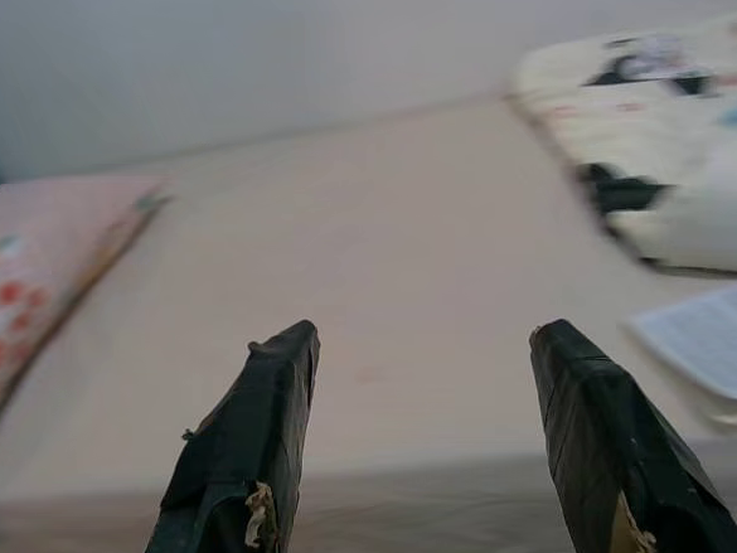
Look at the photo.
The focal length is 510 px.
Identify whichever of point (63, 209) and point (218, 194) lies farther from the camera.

point (218, 194)

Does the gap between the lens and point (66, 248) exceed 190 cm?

no

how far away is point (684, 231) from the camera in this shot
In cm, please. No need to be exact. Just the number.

51

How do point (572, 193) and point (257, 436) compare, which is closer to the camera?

point (257, 436)

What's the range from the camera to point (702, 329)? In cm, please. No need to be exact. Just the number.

47

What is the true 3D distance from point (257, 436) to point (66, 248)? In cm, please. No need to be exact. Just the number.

82

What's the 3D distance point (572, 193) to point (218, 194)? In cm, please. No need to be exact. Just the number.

61

